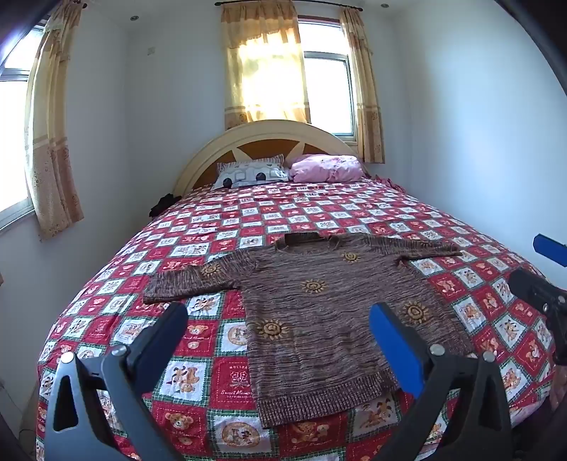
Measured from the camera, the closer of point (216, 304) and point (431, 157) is point (216, 304).
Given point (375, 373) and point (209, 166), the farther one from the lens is point (209, 166).
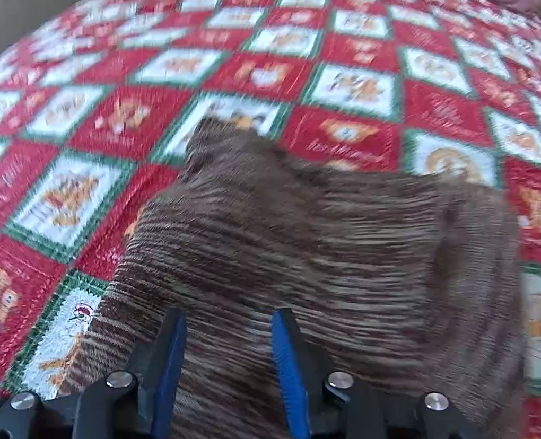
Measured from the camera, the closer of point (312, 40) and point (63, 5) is point (312, 40).
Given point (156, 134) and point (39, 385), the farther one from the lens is point (156, 134).
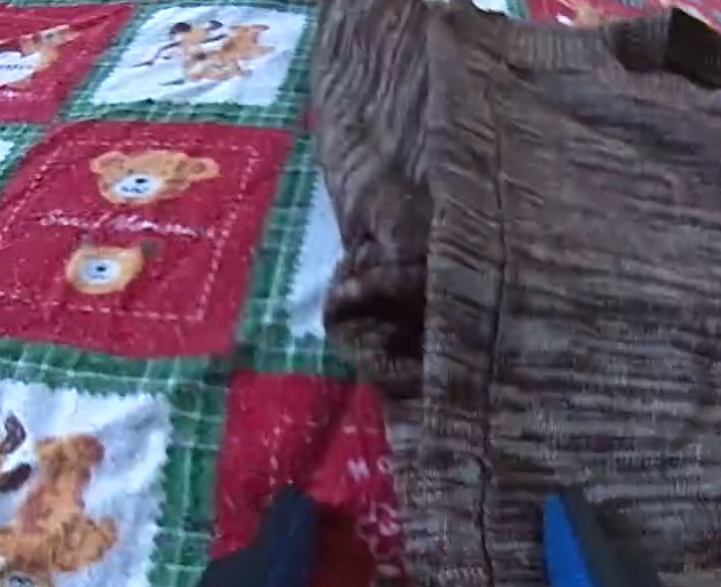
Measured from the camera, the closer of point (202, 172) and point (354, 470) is point (354, 470).
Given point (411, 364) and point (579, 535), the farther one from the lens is point (411, 364).
